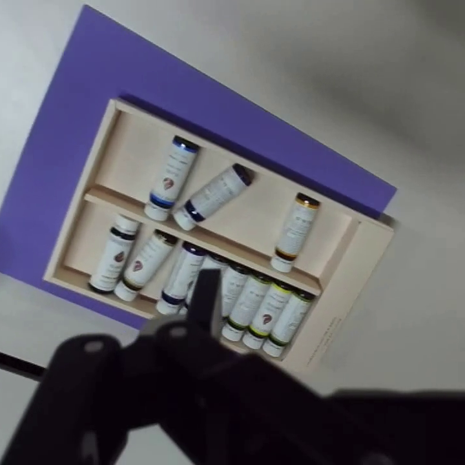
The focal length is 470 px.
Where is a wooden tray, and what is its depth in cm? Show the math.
Position in the image: (347, 239)
Endpoints: (76, 188), (354, 300)
Span in the image = sqrt((354 - 76)**2 + (300 - 188)**2) = 300 px
Actual span ~ 28.8 cm
Distance from the camera = focal length * actual span / span in the image = 470 * 28.8 / 300 = 45.1 cm
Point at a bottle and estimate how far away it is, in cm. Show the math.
Position in the image: (224, 188)
Endpoints: (177, 223), (247, 169)
Span in the image = sqrt((247 - 177)**2 + (223 - 169)**2) = 88 px
Actual span ~ 8.2 cm
Distance from the camera = focal length * actual span / span in the image = 470 * 8.2 / 88 = 43.8 cm
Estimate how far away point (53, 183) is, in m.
0.44
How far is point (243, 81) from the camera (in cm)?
42.7
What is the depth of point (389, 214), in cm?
48.9
